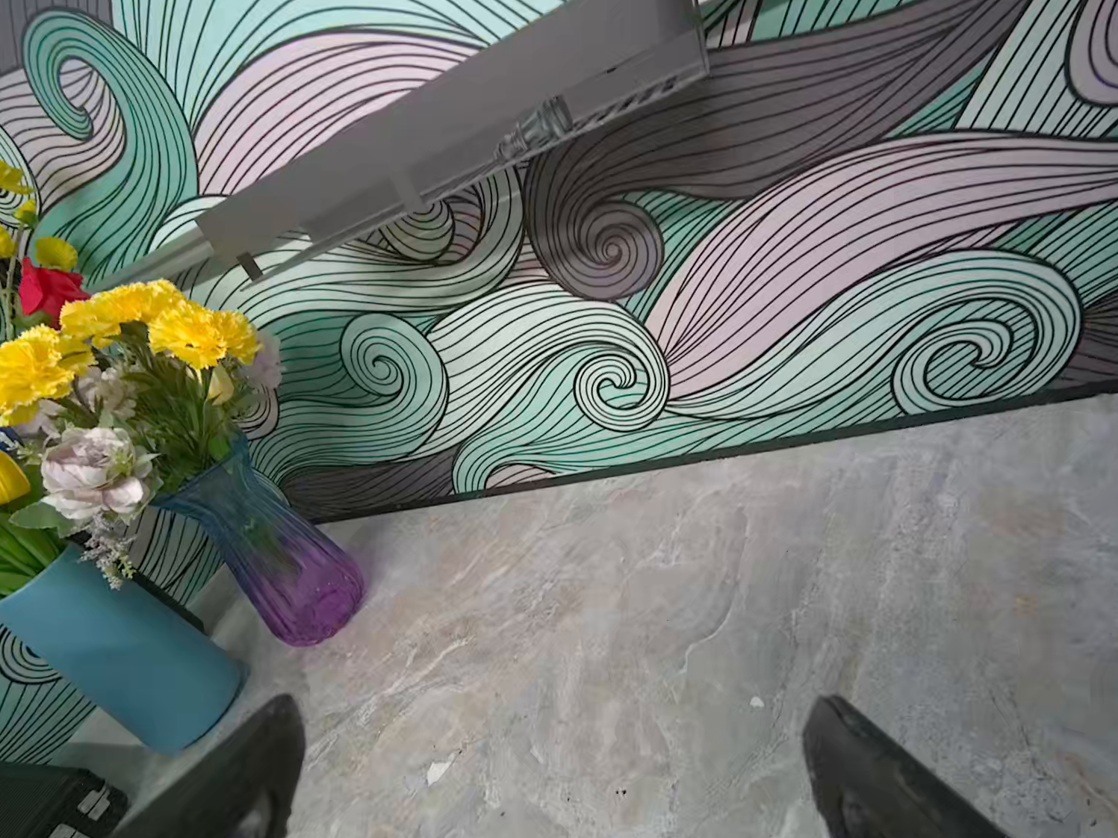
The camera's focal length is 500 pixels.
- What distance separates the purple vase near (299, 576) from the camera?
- 55.6 centimetres
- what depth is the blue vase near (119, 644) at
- 47.2 centimetres
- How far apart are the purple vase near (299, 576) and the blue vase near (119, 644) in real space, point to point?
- 15.8 centimetres
